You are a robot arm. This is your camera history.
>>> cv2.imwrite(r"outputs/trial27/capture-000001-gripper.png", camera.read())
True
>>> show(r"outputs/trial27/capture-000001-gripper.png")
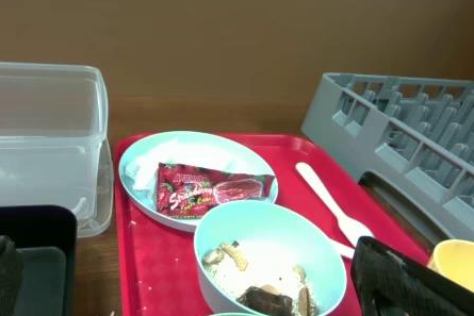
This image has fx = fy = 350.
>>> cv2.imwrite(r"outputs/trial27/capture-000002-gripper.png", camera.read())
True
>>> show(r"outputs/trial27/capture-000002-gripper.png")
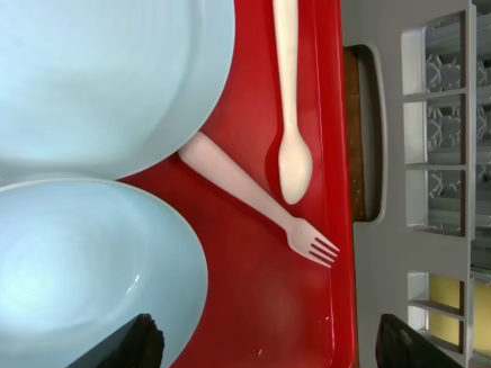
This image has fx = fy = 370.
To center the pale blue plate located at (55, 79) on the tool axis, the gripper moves 10.4 centimeters left and 4.9 centimeters up.
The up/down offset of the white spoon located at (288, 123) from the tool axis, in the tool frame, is 0.7 centimeters up.
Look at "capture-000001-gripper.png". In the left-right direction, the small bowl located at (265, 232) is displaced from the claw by 7.4 centimeters right.
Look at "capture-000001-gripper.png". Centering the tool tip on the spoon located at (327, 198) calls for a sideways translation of 16.9 centimeters right.
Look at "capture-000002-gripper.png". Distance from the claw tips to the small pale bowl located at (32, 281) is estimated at 14.2 centimeters.
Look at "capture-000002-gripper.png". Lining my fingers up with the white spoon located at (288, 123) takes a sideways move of 1.4 centimeters right.
